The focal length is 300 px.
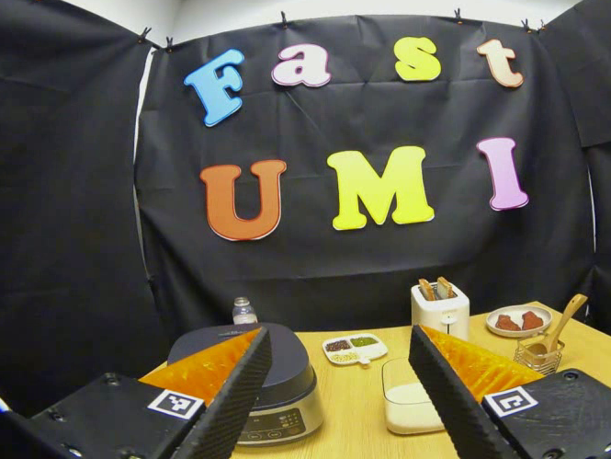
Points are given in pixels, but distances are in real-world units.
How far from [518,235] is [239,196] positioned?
944mm

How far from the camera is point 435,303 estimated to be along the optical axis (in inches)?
22.60

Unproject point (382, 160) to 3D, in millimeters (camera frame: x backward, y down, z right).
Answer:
(-881, -247, 242)

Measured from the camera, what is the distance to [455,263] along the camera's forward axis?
0.841 meters

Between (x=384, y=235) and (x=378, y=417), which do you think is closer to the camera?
(x=378, y=417)

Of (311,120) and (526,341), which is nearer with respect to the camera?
(526,341)

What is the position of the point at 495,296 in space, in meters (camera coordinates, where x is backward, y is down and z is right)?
(-0.807, 0.272, 0.619)

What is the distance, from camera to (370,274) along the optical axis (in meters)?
0.893

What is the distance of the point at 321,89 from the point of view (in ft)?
2.949

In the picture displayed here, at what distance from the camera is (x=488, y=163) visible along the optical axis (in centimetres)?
80.4

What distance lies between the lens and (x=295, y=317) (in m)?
0.930

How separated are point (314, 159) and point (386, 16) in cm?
75.6

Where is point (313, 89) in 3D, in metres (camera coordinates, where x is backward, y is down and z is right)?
(-0.902, -0.540, 0.015)

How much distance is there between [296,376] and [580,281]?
1068 mm

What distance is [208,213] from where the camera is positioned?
0.947 m

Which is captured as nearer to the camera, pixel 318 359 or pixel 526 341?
pixel 526 341

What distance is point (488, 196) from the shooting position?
2.647ft

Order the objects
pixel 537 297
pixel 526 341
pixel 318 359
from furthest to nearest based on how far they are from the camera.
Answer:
pixel 537 297
pixel 318 359
pixel 526 341

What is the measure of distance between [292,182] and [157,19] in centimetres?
126.3

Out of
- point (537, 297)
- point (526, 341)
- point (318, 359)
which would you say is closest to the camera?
point (526, 341)

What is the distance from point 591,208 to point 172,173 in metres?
1.540

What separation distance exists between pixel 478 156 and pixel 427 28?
2.109 ft

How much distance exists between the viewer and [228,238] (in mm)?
943
